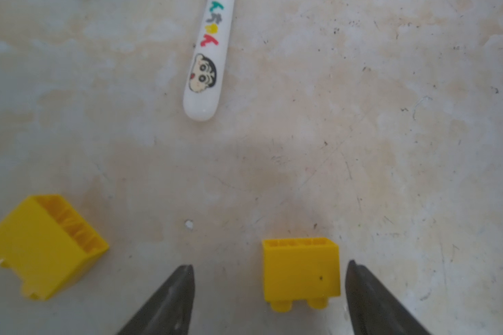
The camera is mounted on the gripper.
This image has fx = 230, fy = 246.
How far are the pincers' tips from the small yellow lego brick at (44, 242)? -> 100 millimetres
